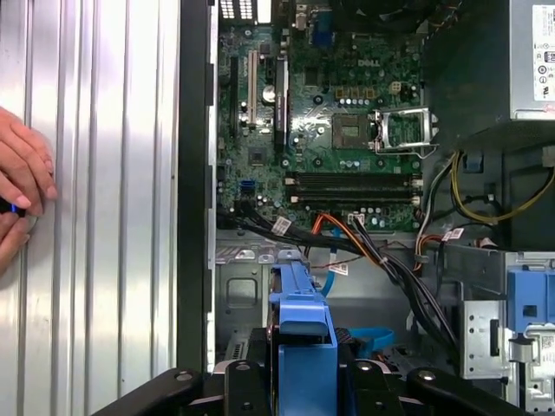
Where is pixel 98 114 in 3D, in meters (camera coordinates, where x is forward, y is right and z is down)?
(0.429, -0.222, -0.122)

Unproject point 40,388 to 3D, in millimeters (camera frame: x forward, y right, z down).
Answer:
(419, -289, 218)

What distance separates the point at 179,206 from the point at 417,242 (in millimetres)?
283

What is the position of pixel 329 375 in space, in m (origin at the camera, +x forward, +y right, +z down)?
(0.122, 0.019, 0.058)

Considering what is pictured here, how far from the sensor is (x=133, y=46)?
43.1 centimetres

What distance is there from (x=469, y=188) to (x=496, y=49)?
0.180m

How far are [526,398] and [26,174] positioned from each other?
0.535 m

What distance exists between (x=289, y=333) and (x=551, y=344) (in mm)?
259

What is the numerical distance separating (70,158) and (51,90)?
89 millimetres

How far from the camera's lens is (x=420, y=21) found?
34.8 cm

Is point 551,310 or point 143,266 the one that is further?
point 143,266

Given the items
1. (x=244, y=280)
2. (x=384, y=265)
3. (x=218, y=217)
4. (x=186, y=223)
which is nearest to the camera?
(x=186, y=223)

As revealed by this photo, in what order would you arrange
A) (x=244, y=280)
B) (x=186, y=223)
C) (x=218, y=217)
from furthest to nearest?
(x=244, y=280) → (x=218, y=217) → (x=186, y=223)

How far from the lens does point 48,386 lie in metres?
0.419

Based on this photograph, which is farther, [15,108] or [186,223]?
[15,108]

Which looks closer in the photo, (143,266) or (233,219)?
(233,219)

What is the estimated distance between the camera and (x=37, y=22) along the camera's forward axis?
1.406 feet

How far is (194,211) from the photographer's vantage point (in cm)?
25.0

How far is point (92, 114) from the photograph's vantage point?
0.429 meters

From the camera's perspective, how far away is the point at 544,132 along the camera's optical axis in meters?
0.305

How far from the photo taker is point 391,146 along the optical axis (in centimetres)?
41.4

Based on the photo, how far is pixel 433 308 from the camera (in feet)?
1.058

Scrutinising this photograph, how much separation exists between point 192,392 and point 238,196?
1.021ft
